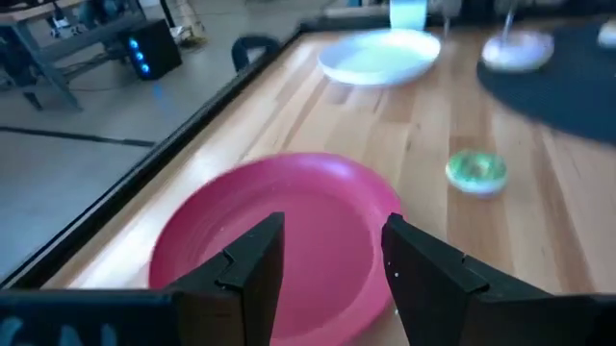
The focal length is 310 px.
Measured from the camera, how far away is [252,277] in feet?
0.21

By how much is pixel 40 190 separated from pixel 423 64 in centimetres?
255.4

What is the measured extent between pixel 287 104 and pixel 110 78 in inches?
162.60

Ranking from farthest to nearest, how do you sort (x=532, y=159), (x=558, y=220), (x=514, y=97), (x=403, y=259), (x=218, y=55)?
(x=218, y=55) > (x=514, y=97) > (x=532, y=159) > (x=558, y=220) > (x=403, y=259)

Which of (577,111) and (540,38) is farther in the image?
(540,38)

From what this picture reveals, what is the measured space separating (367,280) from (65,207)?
88.71 inches

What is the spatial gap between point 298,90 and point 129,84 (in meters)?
3.63

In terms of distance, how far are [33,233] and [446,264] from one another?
232.6 cm

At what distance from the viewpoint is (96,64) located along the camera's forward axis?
380.3cm

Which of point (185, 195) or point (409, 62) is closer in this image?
point (185, 195)

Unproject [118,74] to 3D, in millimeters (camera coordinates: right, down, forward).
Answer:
(-2313, -1228, 3734)

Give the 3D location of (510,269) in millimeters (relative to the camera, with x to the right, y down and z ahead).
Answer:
(140, 65, 215)

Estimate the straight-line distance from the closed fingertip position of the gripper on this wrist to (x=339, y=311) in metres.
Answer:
0.12

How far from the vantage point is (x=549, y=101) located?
1.174 feet

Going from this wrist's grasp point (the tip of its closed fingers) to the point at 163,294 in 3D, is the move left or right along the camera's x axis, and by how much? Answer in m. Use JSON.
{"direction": "left", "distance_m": 0.027}

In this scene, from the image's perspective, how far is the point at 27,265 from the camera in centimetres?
26.9

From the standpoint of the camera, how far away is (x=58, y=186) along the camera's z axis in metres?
2.06

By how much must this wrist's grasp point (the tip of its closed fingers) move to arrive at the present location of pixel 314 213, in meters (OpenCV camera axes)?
(-0.007, 0.015, 0.171)

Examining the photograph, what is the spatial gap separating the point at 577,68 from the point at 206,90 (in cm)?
294.9

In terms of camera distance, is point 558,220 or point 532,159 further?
point 532,159

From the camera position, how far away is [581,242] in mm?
222

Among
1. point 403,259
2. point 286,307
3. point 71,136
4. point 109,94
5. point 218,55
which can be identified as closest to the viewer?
point 403,259

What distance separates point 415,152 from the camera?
33.1 cm

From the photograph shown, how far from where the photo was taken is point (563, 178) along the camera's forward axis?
27.0cm

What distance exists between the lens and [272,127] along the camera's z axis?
1.374 feet

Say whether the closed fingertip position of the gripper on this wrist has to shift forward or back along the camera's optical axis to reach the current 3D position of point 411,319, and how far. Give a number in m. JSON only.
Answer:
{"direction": "back", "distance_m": 0.028}

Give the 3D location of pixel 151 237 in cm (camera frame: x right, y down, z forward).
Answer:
(-15.1, 5.9, 29.4)
